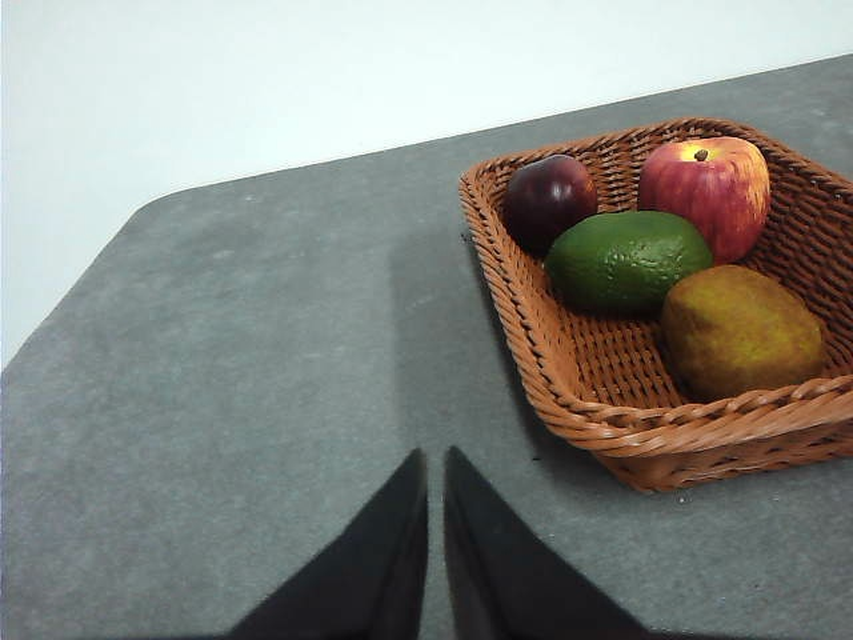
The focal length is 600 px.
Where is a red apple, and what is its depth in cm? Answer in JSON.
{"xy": [712, 180], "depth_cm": 32.6}
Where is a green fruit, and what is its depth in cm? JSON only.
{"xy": [617, 263], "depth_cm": 30.9}
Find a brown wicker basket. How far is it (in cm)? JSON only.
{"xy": [596, 380], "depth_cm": 29.8}
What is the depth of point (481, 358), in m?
0.347
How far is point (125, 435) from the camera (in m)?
0.343
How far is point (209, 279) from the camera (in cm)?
49.5
